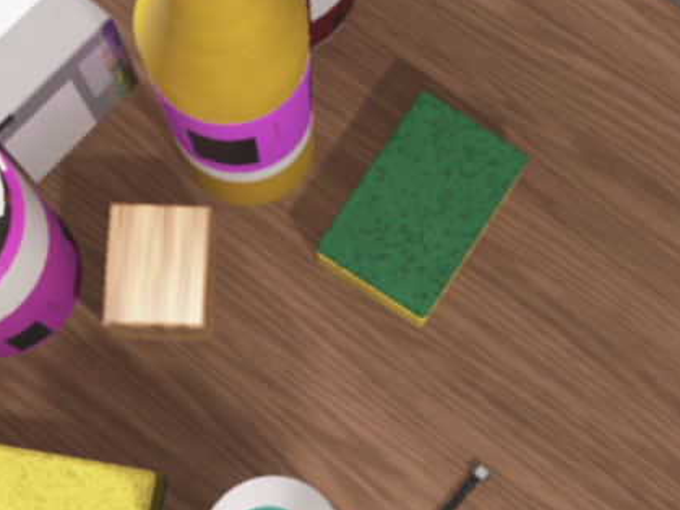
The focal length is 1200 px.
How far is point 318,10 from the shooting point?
0.520m

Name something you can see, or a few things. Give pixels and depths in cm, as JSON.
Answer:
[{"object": "sponge", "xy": [421, 208], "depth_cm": 51.7}, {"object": "bottle", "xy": [223, 31], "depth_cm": 38.2}]

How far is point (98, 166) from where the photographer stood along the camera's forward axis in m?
0.550

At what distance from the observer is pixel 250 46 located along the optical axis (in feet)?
1.287

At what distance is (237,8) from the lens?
376 mm

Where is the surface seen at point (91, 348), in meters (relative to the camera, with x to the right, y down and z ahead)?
(-0.109, 0.041, 0.532)

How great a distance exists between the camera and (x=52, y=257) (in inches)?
18.87

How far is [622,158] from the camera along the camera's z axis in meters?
0.553

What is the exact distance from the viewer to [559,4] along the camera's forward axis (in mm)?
569

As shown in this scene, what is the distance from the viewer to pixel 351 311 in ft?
1.760
